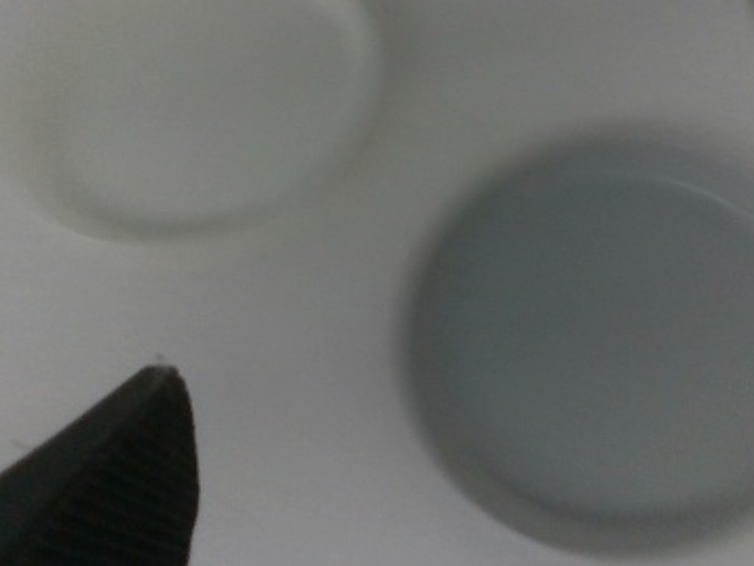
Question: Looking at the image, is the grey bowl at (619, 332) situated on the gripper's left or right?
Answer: right

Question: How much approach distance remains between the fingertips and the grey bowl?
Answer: ~10.6 in

